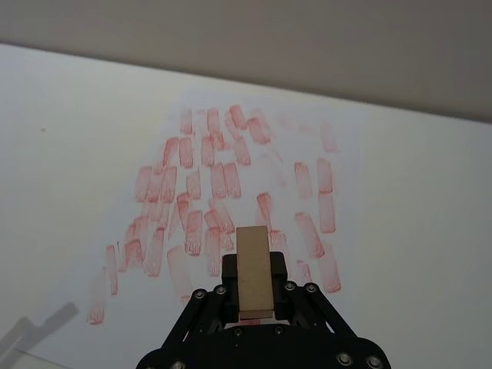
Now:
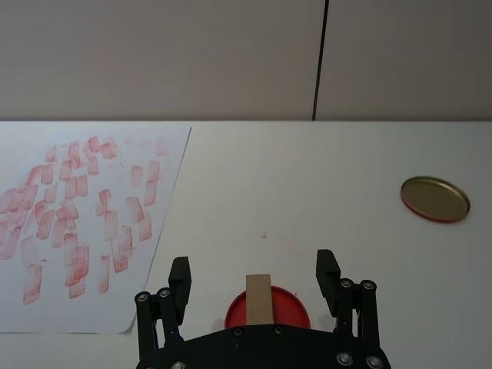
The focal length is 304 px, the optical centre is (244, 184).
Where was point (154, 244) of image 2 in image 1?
[346, 302]
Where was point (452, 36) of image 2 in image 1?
out of view
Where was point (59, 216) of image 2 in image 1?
[209, 223]
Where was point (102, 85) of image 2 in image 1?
[254, 35]
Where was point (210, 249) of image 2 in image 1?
[429, 331]
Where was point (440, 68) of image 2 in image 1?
out of view
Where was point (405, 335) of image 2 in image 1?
out of view
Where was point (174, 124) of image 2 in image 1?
[339, 103]
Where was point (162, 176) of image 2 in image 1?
[338, 187]
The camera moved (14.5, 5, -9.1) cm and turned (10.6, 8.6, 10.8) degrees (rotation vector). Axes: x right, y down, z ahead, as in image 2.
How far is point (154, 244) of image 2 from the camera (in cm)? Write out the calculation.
In image 1: (346, 302)
Lens distortion: small
Without the rotation = (346, 302) rotated by (-10.6, -8.6, -10.8) degrees = (330, 346)
Disparity in x = 330 − 154 = 176 px
Pixels from centre = 330 − 244 = 86 px
Depth = (focal length × move right − pixels from centre × move ahead) ÷ disparity = (304 × 14.5 − 86 × (-9.1)) ÷ 176 = (4408 − (-782.6)) ÷ 176 = 5190.6 ÷ 176 = 29.5 cm
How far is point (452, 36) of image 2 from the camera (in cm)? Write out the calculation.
In image 1: out of view, so can't triangulate
Estimated depth ≈ 37.4 cm
